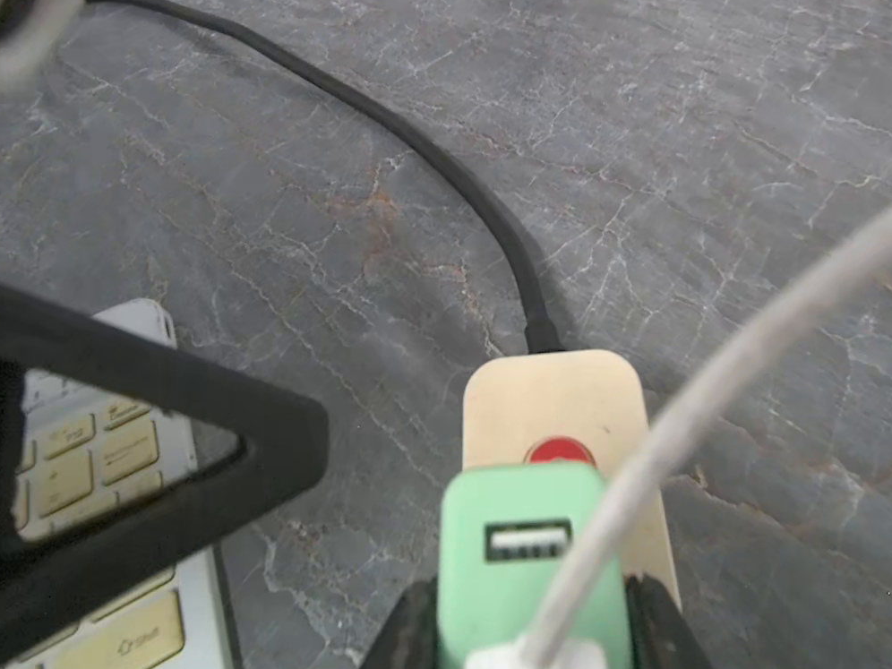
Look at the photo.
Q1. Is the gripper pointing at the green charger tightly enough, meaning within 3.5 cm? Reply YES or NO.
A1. YES.

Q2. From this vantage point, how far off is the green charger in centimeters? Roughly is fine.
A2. Approximately 9 cm.

